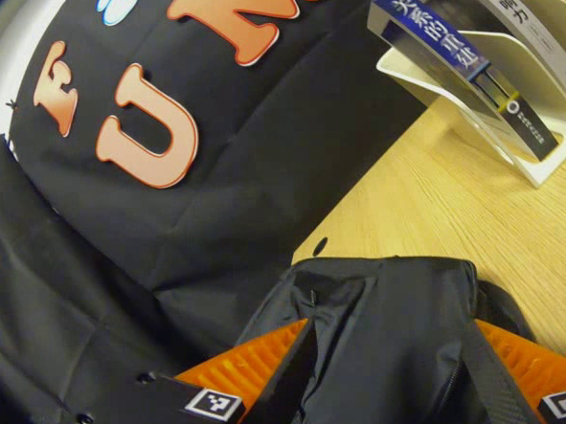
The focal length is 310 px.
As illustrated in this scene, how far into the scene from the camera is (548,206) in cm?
20.3

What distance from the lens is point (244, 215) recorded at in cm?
89.1

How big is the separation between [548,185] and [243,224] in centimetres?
79.1

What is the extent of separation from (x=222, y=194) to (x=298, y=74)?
41.7cm

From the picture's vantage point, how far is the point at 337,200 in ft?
2.770

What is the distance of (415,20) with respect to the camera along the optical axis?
0.201m

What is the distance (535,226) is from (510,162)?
0.272ft

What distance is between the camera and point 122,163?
848 millimetres

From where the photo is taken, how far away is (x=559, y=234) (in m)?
0.177

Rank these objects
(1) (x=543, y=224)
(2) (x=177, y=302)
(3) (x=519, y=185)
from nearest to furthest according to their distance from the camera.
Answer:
(1) (x=543, y=224) < (3) (x=519, y=185) < (2) (x=177, y=302)

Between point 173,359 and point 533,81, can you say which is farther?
point 173,359

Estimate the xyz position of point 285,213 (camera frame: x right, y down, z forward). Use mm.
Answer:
(7, 6, 880)

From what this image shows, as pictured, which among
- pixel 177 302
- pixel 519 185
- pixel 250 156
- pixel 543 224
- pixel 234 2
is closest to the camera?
pixel 543 224

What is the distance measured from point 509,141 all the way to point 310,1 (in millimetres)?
565

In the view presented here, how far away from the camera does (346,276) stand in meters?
0.403

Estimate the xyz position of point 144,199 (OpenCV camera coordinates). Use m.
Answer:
(-0.451, -0.041, 0.911)

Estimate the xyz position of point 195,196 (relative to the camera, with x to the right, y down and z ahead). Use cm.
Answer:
(-25.9, -4.8, 87.7)

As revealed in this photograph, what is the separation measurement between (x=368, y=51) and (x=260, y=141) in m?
0.356

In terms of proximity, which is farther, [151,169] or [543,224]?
[151,169]

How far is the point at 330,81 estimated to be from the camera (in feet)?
2.131

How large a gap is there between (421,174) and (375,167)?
0.826 ft

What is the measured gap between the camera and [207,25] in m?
0.598

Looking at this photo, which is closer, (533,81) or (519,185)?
(533,81)
